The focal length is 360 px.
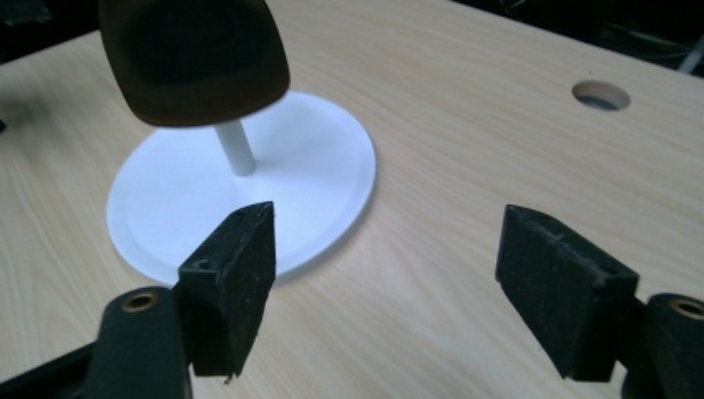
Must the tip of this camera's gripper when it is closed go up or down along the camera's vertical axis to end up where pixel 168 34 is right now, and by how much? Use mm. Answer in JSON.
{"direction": "up", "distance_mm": 88}

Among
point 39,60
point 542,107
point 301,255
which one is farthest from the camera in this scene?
point 39,60

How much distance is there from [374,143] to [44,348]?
0.270 m

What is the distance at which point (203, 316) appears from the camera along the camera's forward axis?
6.7 centimetres

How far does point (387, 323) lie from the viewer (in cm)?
21.6

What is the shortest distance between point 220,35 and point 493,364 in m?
0.228

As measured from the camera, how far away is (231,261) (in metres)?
0.070

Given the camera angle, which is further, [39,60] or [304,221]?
[39,60]

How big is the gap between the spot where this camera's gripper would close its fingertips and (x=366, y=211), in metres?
0.157

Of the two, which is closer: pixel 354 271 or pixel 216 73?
pixel 216 73

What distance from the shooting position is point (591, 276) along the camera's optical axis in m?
0.067

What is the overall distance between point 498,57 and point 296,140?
0.248 metres

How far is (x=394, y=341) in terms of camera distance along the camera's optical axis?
0.687 ft

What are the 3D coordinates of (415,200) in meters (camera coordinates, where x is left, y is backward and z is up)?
(-0.049, -0.276, -0.001)

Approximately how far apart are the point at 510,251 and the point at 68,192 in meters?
0.351

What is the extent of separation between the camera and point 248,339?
79 millimetres

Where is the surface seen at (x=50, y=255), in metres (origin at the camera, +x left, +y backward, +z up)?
(0.222, -0.264, -0.041)

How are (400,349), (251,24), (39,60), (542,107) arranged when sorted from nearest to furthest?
(251,24), (400,349), (542,107), (39,60)

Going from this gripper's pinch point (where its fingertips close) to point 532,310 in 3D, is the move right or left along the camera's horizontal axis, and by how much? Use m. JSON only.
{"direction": "right", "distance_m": 0.034}

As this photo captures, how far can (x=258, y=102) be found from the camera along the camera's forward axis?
20.9 centimetres

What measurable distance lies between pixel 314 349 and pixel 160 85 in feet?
0.554

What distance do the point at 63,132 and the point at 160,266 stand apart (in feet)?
0.747

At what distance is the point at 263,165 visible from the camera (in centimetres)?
29.5

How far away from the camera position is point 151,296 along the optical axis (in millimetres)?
65

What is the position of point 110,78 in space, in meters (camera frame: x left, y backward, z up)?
(0.279, -0.415, 0.139)

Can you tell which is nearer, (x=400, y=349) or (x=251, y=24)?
(x=251, y=24)

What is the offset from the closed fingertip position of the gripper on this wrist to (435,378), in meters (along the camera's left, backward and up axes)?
(-0.037, -0.083, -0.091)
